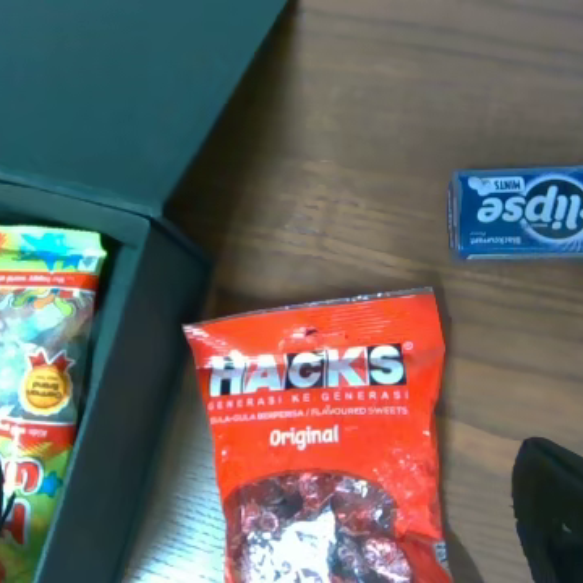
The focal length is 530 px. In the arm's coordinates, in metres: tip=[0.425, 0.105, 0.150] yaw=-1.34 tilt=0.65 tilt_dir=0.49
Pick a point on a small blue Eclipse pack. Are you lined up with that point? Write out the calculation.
Small blue Eclipse pack: at (569, 211)
Where the gripper would land if it went straight down: (310, 433)
Error right in the image ≈ 0.110 m
Error up in the image ≈ 0.092 m
Image right, in the arm's axes = (cos(yaw), sin(yaw)) = (cos(-1.34), sin(-1.34)) = (0.229, -0.973)
Image up, in the arm's axes = (-sin(yaw), cos(yaw)) = (0.973, 0.229)
Move = error right × image right + error up × image up = 0.110 × (0.229, -0.973) + 0.092 × (0.973, 0.229) = (0.115, -0.086) m
Target = tip + move = (0.425, 0.105) + (0.115, -0.086) = (0.540, 0.019) m
Length of the move = √(0.115² + (-0.086)²) = 0.144 m
Lined up (within 0.02 m)? 0.144 ≥ 0.02, so no
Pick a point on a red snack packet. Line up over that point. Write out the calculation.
Red snack packet: at (316, 371)
Where the gripper would land if it went straight down: (310, 433)
Error right in the image ≈ 0.002 m
Error up in the image ≈ 0.026 m
Image right, in the arm's axes = (cos(yaw), sin(yaw)) = (cos(-1.34), sin(-1.34)) = (0.229, -0.973)
Image up, in the arm's axes = (-sin(yaw), cos(yaw)) = (0.973, 0.229)
Move = error right × image right + error up × image up = 0.002 × (0.229, -0.973) + 0.026 × (0.973, 0.229) = (0.026, 0.004) m
Target = tip + move = (0.425, 0.105) + (0.026, 0.004) = (0.451, 0.109) m
Length of the move = √(0.026² + 0.004²) = 0.026 m
Lined up before moving (within 0.02 m)? 0.026 ≥ 0.02, so no
